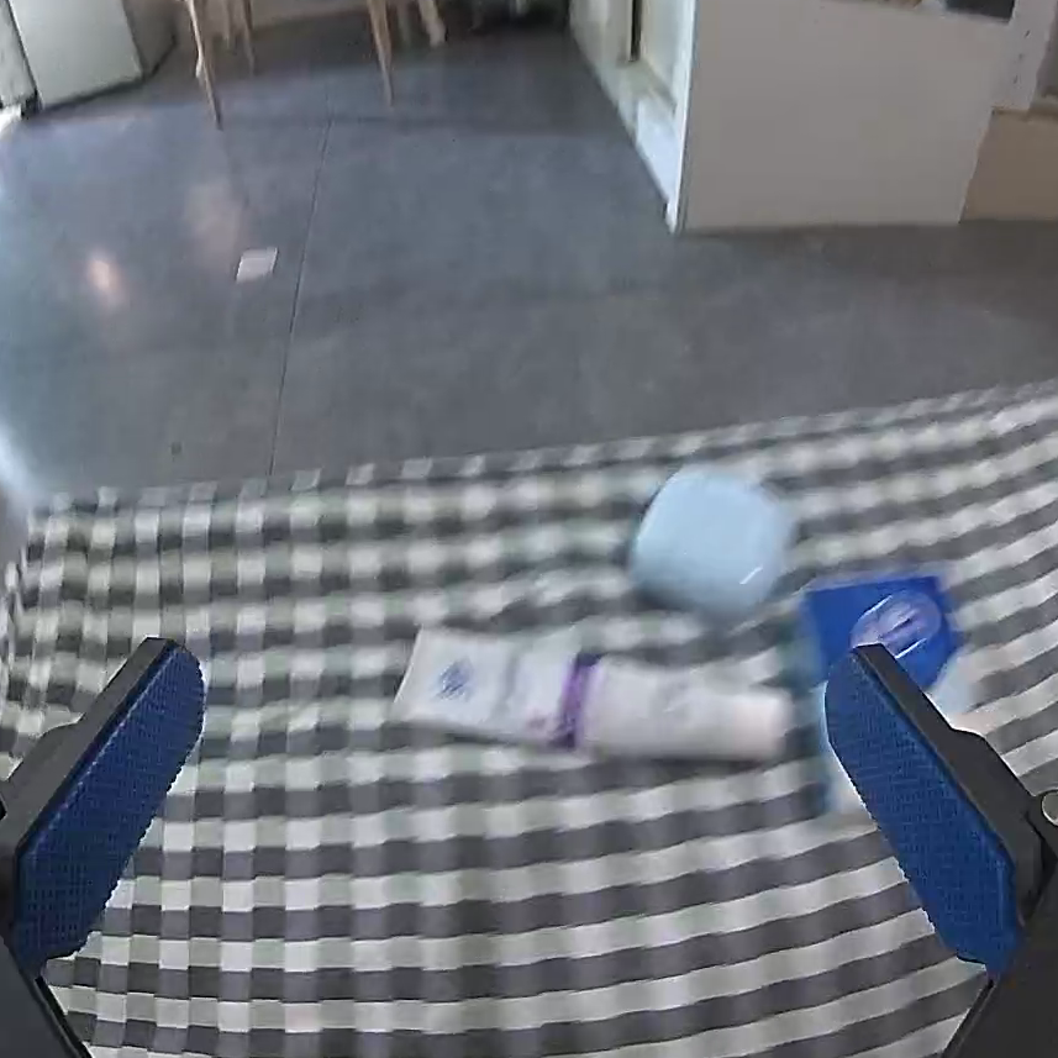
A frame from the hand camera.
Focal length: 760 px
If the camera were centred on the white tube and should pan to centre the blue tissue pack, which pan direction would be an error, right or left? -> left
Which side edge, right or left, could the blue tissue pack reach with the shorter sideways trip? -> right
